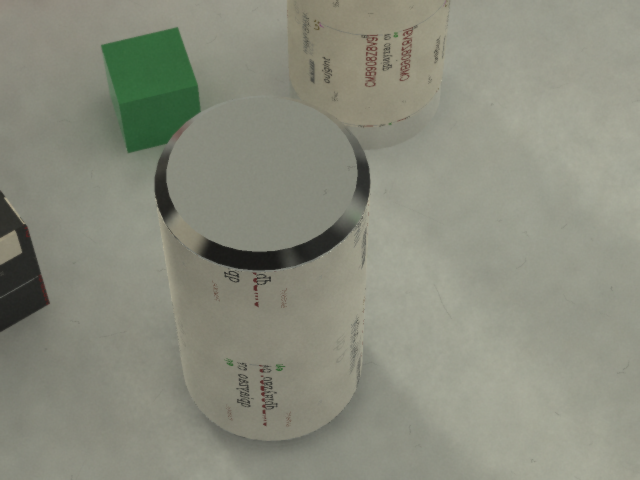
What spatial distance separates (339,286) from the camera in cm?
46.5

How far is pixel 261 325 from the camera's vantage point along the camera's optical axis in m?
0.47

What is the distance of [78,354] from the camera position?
558mm

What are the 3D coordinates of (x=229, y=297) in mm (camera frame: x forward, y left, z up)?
(454, 27, -17)

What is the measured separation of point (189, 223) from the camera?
17.44 inches

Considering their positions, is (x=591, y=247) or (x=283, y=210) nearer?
(x=283, y=210)

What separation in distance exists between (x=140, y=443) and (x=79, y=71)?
17.8cm

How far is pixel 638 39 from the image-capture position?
64.3 centimetres

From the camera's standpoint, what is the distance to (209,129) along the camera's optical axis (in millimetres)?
462

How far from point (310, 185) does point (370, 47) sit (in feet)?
0.40

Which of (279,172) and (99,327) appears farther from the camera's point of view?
(99,327)

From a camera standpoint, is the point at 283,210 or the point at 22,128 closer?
the point at 283,210

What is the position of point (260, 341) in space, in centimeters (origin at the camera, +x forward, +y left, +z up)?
(47.3, 1.9, -3.2)

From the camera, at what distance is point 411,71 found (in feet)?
1.89

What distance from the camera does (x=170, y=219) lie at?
17.59 inches

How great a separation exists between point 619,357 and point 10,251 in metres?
0.23

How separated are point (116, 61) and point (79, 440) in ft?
0.51
